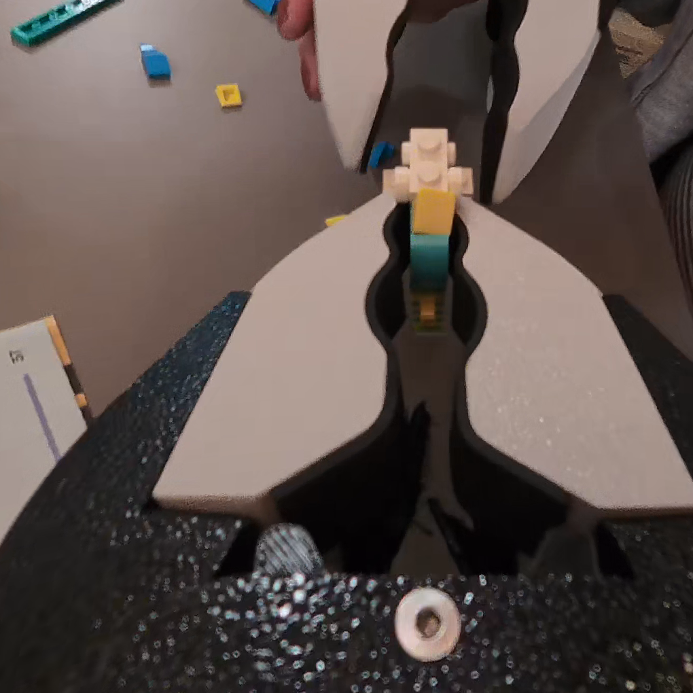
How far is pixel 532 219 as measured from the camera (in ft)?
0.712

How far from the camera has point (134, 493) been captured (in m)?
0.072

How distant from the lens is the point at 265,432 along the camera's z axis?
0.252 ft

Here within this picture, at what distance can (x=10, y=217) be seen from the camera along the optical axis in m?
0.175

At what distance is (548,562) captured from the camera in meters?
0.060

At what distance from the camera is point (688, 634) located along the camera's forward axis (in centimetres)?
5.1

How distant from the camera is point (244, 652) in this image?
55 millimetres

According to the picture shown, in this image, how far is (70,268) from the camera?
0.172 metres

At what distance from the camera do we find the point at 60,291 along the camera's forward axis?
0.169m
